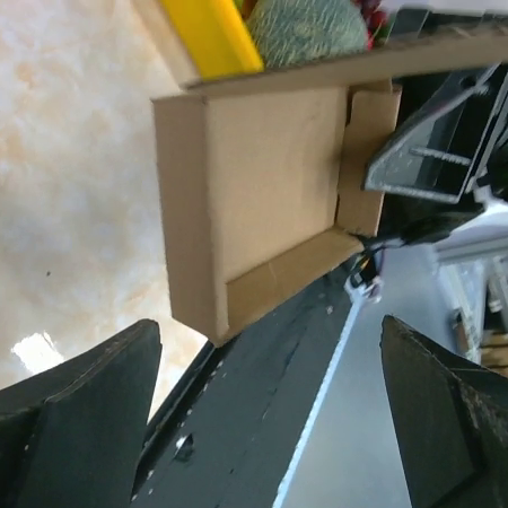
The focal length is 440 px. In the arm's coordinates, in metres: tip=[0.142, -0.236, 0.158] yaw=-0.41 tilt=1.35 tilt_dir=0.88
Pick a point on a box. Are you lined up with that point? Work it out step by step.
Box: pixel (260, 192)
Where the gripper would land if lowered straight down: (222, 336)
Offset right in the picture: about 0.014 m
Offset up in the picture: about 0.065 m
Picture right, in the arm's axes = (cos(yaw), sin(yaw)) = (cos(-0.41), sin(-0.41)) = (0.917, -0.399)
Picture up, in the arm's axes = (-sin(yaw), cos(yaw)) = (0.399, 0.917)
Move = offset right * picture right + offset up * picture up = 0.014 * (0.917, -0.399) + 0.065 * (0.399, 0.917) = (0.039, 0.054) m
Target = tip + move = (0.142, -0.236) + (0.039, 0.054) = (0.181, -0.182) m
Distance to move = sqrt(0.039^2 + 0.054^2) = 0.067 m
Lined up (within 0.02 m)? 0.067 >= 0.02, so no
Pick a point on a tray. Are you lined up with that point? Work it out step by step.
Tray: pixel (209, 34)
Where the gripper would land if lowered straight down: (222, 336)
Offset right in the picture: about 0.060 m, ignoring height (the point only appears left of the landing spot because of the viewpoint)
Offset up in the picture: about 0.265 m
Picture right, in the arm's axes = (cos(yaw), sin(yaw)) = (cos(-0.41), sin(-0.41)) = (0.917, -0.399)
Picture up, in the arm's axes = (-sin(yaw), cos(yaw)) = (0.399, 0.917)
Move = offset right * picture right + offset up * picture up = 0.060 * (0.917, -0.399) + 0.265 * (0.399, 0.917) = (0.161, 0.219) m
Target = tip + move = (0.142, -0.236) + (0.161, 0.219) = (0.303, -0.017) m
Distance to move = sqrt(0.161^2 + 0.219^2) = 0.272 m
Lined up (within 0.02 m)? 0.272 >= 0.02, so no
